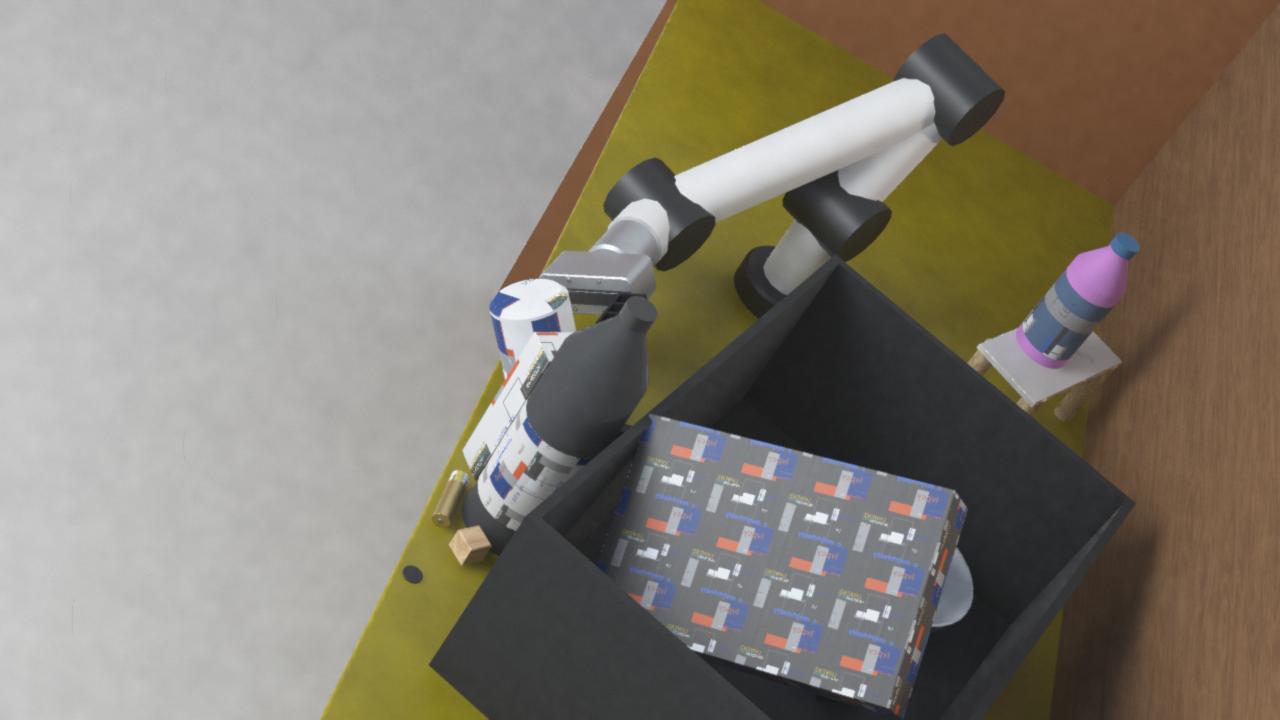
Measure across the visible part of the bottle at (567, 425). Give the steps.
True size ≈ 8.2 cm
Edges: (528, 399), (603, 449)
Size in pixels = √((603 − 528)² + (449 − 399)²) = 90 px
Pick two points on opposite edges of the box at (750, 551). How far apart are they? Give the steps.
True size ≈ 29.9 cm
Edges: (615, 511), (937, 607)
Size in pixels = √((937 − 615)² + (607 − 511)²) = 336 px
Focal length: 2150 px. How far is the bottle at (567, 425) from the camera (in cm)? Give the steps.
Depth = focal length × true size / size in pixels = 2150 × 8.2 / 90 = 195.9 cm
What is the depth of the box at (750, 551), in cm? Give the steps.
Depth = focal length × true size / size in pixels = 2150 × 29.9 / 336 = 191.3 cm
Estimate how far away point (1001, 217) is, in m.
2.89
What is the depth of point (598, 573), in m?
1.78
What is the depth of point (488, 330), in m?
3.34
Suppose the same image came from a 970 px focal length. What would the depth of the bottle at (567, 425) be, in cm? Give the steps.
Depth = focal length × true size / size in pixels = 970 × 8.2 / 90 = 88.4 cm
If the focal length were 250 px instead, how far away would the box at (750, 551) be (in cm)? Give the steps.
Depth = focal length × true size / size in pixels = 250 × 29.9 / 336 = 22.2 cm
